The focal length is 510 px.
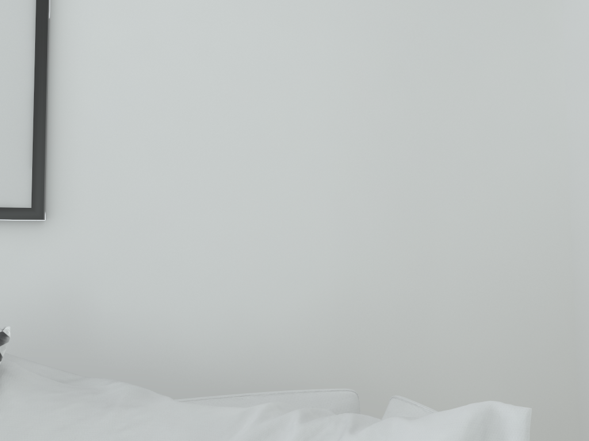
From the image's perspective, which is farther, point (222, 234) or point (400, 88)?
point (400, 88)

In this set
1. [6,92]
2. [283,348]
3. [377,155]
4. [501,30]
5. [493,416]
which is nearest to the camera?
[493,416]

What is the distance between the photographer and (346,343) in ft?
3.38

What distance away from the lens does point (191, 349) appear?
937 mm

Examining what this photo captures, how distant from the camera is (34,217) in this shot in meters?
0.86

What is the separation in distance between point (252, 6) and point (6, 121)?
50 centimetres

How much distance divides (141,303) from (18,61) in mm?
466

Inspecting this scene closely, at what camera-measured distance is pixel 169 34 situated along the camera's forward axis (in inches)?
37.8

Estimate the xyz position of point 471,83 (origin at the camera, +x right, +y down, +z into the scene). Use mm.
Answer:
(405, -313, 1163)

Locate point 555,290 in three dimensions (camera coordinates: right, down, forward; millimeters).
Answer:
(613, 164, 1199)

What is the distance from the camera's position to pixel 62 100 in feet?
2.94

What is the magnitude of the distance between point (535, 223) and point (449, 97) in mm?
360

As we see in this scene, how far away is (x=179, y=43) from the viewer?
96cm

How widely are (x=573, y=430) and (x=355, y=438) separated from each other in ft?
3.29

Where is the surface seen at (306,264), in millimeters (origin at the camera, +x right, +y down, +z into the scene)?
(25, 88, 1015)

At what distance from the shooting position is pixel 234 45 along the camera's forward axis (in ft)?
3.27

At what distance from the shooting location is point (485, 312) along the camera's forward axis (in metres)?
1.14

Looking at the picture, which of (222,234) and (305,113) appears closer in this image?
(222,234)

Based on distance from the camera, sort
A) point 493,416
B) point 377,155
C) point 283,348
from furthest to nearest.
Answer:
point 377,155 > point 283,348 > point 493,416

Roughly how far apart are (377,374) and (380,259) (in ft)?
0.78

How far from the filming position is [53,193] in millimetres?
882

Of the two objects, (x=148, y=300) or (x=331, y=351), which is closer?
(x=148, y=300)

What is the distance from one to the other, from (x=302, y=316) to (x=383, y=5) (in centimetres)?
69
